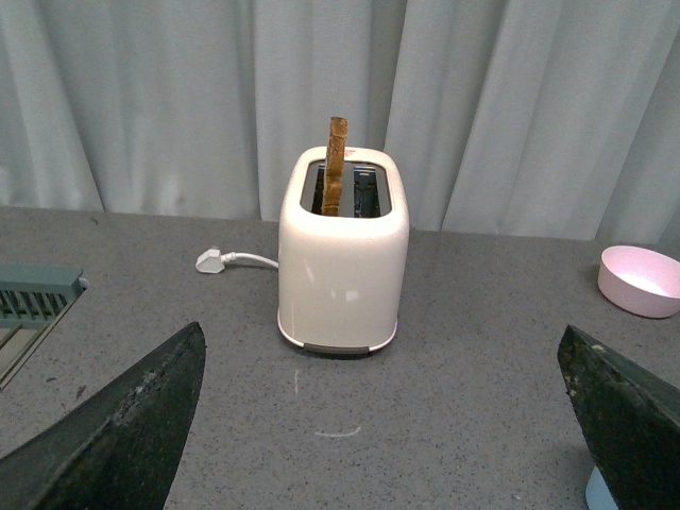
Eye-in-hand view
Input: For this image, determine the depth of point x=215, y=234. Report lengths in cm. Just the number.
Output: 66.4
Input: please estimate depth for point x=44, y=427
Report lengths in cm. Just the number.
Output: 37.3
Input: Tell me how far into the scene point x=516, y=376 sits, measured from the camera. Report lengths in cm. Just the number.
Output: 45.3
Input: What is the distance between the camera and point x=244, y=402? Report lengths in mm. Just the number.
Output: 407
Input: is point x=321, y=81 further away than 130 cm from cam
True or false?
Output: False
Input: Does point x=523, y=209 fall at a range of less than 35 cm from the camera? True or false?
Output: False
